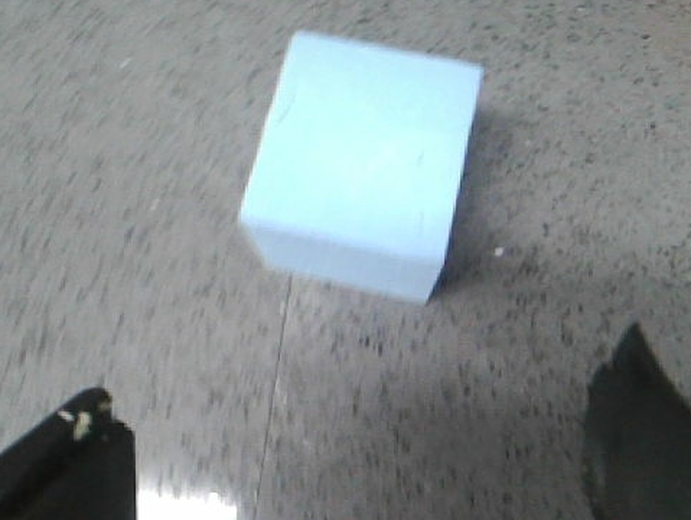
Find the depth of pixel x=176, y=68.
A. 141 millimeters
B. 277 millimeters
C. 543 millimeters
B
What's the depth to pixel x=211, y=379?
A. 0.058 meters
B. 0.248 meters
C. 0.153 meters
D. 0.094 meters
B
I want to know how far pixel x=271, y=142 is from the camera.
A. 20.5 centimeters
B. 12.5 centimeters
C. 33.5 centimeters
A
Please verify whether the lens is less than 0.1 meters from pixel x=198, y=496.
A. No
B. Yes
A
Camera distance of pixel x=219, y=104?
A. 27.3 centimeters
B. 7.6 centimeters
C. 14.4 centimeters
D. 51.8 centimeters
A
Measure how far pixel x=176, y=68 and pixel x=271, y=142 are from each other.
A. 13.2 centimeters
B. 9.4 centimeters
B
